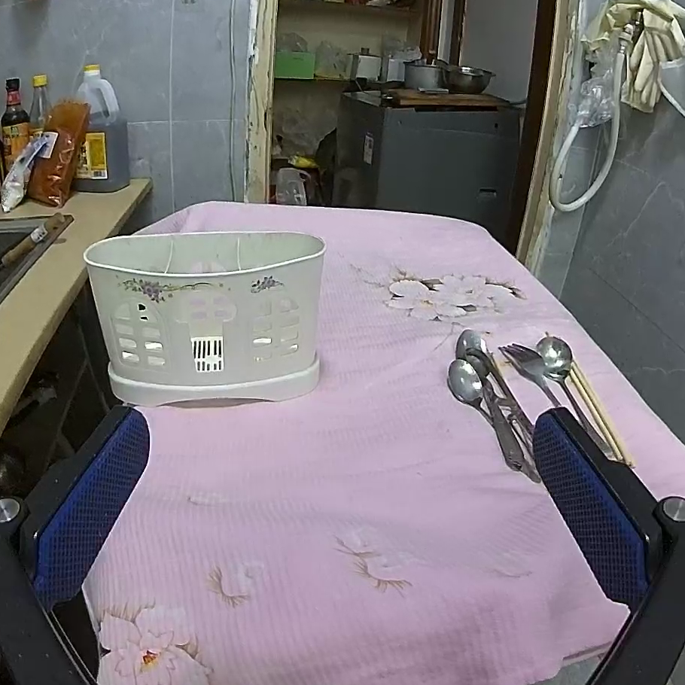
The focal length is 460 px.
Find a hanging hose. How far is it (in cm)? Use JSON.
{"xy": [613, 142], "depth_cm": 89.2}
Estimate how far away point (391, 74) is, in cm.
200.6
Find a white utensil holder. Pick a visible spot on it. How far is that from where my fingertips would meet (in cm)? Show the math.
Where the fingertips would meet: at (340, 400), depth ≈ 13.1 cm
White utensil holder: at (203, 322), depth ≈ 32.8 cm
Ahead = object depth - fingertip depth = 32.8 - 13.1 = 19.7 cm
Right of the fingertips ≈ -10.0 cm
Down from the fingertips ≈ -0.4 cm
Straight-line distance = sqrt(ahead^2 + right^2 + down^2) = sqrt(19.7^2 + (-10.0)^2 + (-0.4)^2) = 22.1 cm
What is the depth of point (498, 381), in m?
0.408
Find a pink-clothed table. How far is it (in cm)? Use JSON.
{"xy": [318, 509], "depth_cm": 27.1}
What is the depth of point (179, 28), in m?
0.779
